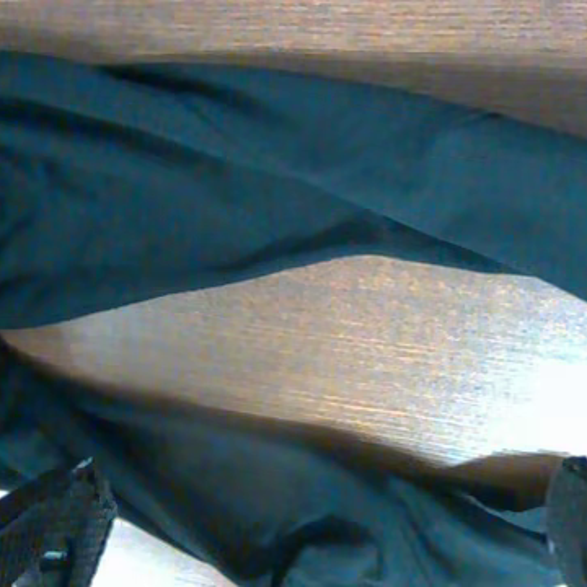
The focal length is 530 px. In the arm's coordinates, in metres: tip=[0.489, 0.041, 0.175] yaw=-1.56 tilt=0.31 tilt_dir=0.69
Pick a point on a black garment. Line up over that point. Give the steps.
Black garment: pixel (46, 189)
Going straight down, the gripper lands at: (397, 294)
Gap right in the image ≈ -0.197 m
Gap up in the image ≈ 0.051 m
Image right, in the arm's axes = (cos(yaw), sin(yaw)) = (cos(-1.56), sin(-1.56)) = (0.011, -1.000)
Image up, in the arm's axes = (-sin(yaw), cos(yaw)) = (1.000, 0.011)
Move = gap right × image right + gap up × image up = -0.197 × (0.011, -1.000) + 0.051 × (1.000, 0.011) = (0.049, 0.198) m
Target = tip + move = (0.489, 0.041) + (0.049, 0.198) = (0.538, 0.239) m
Length of the move = √(0.049² + 0.198²) = 0.204 m
Lined up before the move (within 0.02 m)? 0.204 ≥ 0.02, so no
